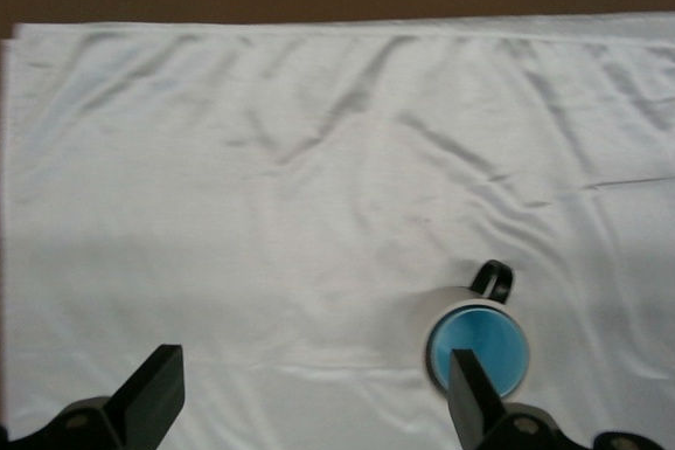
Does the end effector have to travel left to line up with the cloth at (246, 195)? yes
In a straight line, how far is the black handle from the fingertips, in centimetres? 27.9
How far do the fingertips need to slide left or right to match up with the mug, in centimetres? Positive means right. 10.5
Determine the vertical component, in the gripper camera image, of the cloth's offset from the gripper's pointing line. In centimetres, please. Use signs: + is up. 3.8
